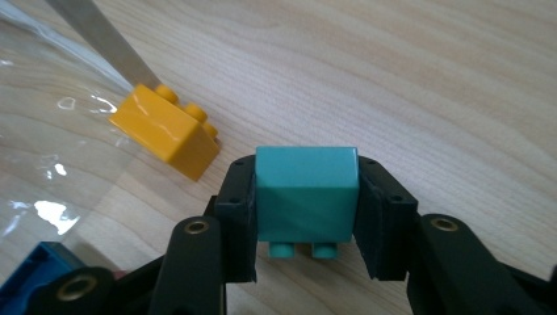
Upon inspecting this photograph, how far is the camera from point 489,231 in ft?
0.379

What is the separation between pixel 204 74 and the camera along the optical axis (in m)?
0.148

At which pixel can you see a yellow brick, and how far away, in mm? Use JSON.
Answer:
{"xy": [166, 129], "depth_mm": 105}

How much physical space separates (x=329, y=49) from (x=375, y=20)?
31 millimetres

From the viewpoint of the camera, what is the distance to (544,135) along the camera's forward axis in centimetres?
12.6

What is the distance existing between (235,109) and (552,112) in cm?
14.6

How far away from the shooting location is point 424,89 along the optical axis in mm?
137

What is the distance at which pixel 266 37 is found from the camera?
0.152m

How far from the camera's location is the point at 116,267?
12.1cm

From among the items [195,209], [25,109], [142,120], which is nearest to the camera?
[142,120]

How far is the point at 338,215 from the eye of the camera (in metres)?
0.082

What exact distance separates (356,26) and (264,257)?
0.125 meters

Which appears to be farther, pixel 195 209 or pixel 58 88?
pixel 58 88

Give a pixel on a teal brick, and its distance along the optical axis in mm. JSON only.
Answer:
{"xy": [305, 196], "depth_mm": 77}

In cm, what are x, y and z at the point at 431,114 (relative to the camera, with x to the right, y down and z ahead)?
(7.2, -2.0, 13.3)

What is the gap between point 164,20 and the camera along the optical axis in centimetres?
16.1

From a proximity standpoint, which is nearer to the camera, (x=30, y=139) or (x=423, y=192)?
(x=423, y=192)

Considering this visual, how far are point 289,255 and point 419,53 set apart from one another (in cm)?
12.1

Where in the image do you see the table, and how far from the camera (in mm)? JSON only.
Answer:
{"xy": [426, 79], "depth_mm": 138}

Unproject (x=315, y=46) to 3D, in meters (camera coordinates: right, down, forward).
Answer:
(0.020, -0.058, 0.148)
